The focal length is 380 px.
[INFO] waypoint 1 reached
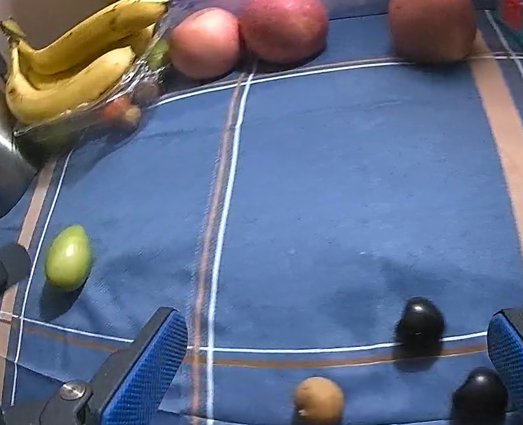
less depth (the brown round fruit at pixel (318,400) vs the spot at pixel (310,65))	The brown round fruit at pixel (318,400)
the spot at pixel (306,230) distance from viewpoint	9.3 inches
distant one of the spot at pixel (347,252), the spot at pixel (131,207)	The spot at pixel (131,207)
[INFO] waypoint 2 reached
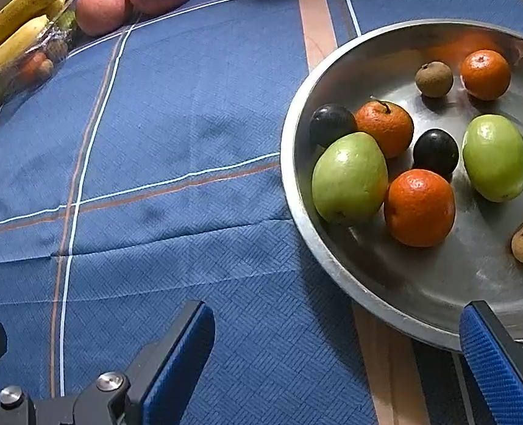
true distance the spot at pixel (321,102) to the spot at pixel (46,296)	9.4 inches
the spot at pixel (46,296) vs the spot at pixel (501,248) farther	The spot at pixel (46,296)
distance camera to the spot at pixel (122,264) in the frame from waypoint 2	9.2 inches
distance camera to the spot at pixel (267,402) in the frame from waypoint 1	7.6 inches
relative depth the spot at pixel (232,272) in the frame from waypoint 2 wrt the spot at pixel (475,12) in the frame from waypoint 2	-2.3 inches
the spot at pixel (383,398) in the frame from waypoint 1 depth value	6.8 inches
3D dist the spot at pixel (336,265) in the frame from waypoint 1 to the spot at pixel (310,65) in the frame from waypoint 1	7.4 inches
